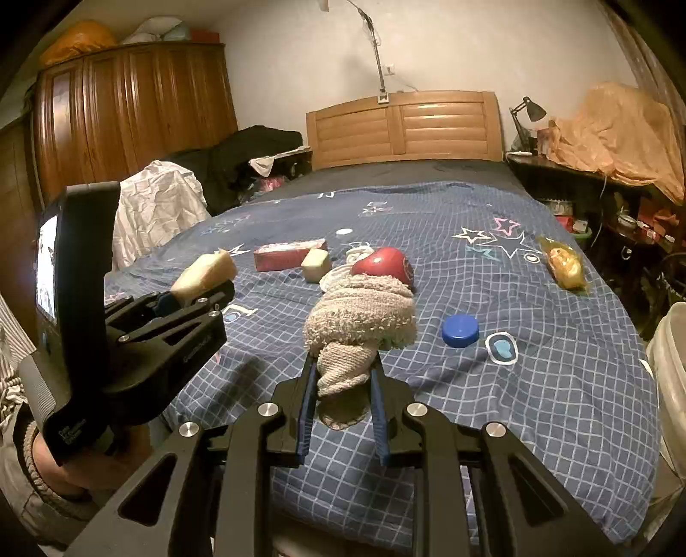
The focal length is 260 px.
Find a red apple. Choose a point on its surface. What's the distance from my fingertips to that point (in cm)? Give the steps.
Where the fingertips would meet: pixel (345, 364), depth: about 12.9 cm
Red apple: pixel (391, 262), depth: about 31.4 cm
Ahead = object depth - fingertip depth = 31.4 - 12.9 = 18.5 cm
Right of the fingertips: about 5.7 cm
Down from the fingertips: about -7.3 cm
Total distance = sqrt(ahead^2 + right^2 + down^2) = sqrt(18.5^2 + 5.7^2 + (-7.3)^2) = 20.7 cm
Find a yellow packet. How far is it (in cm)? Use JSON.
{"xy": [565, 265], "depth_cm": 25.9}
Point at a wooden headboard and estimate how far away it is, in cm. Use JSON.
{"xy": [422, 124], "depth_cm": 153.5}
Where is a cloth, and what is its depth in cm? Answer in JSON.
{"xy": [163, 202], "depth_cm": 121.8}
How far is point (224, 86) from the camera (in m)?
1.850
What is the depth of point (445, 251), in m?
0.414
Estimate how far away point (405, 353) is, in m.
0.248
